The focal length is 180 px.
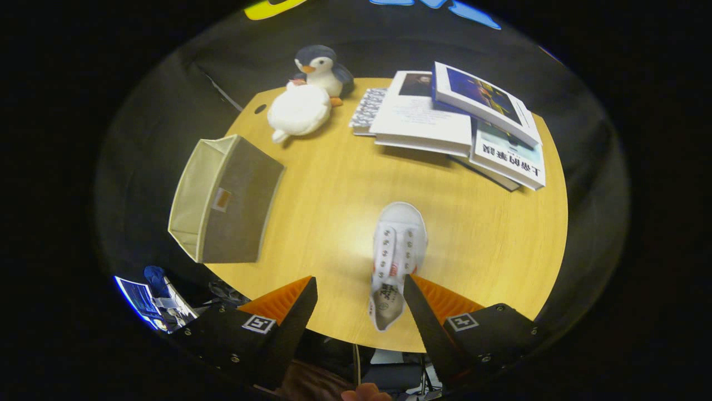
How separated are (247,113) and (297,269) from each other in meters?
0.749

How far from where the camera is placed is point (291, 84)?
348mm

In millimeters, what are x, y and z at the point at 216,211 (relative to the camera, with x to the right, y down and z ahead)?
(-247, 7, 239)

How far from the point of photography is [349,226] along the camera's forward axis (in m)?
0.339

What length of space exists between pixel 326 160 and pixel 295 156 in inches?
3.75

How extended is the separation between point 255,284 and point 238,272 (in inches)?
2.73

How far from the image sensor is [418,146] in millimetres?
275

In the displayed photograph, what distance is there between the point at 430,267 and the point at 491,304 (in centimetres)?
16.6

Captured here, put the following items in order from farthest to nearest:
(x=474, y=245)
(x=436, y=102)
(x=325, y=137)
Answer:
1. (x=325, y=137)
2. (x=474, y=245)
3. (x=436, y=102)

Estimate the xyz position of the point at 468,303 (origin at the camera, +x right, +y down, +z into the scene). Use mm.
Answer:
(68, 70, 86)

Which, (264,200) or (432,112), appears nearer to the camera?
(432,112)

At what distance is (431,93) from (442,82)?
2.24 inches

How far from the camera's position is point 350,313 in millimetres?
289

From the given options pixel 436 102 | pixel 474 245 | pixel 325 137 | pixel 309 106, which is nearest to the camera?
pixel 436 102

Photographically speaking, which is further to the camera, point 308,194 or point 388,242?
point 308,194

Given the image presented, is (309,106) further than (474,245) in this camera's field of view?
Yes

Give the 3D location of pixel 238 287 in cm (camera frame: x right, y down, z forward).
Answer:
(-32.4, 23.9, 35.6)

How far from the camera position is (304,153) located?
0.416 m

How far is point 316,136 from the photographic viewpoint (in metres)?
0.424

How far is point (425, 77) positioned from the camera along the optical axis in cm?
29.6

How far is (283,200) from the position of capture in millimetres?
390

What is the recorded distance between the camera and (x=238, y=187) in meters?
0.285

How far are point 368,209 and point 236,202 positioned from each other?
25.4 centimetres
